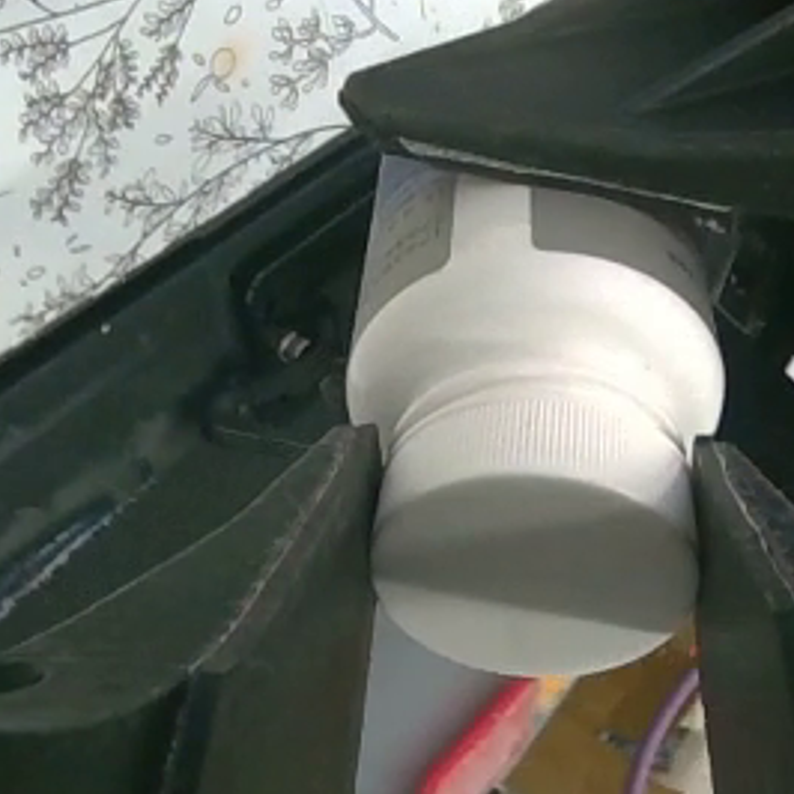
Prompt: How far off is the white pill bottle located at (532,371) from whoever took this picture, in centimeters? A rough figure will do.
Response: 13 centimetres

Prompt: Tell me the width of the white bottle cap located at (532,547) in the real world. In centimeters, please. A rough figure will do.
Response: 3 centimetres

